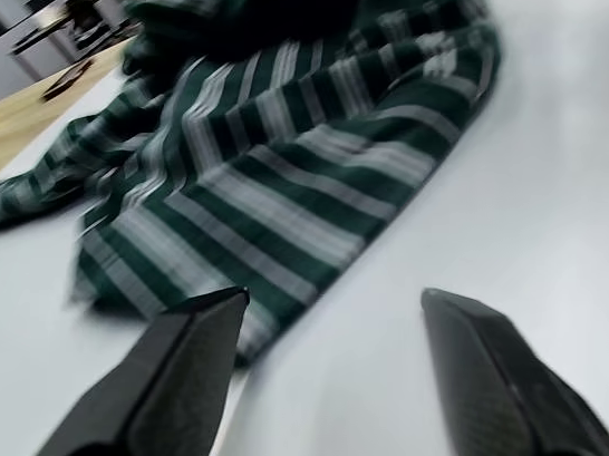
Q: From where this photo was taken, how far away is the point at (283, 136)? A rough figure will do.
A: 19 centimeters.
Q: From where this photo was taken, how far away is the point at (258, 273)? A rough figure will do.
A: 14 centimeters.
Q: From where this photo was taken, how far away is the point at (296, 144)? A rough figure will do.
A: 18 centimeters.
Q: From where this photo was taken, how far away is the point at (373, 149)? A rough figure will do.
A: 16 centimeters.
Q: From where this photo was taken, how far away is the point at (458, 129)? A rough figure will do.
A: 16 centimeters.
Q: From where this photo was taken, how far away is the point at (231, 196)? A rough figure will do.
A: 17 centimeters.
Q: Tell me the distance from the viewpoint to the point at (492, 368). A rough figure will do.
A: 6 centimeters.
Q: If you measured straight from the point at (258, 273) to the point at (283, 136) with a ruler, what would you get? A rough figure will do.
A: 9 centimeters.
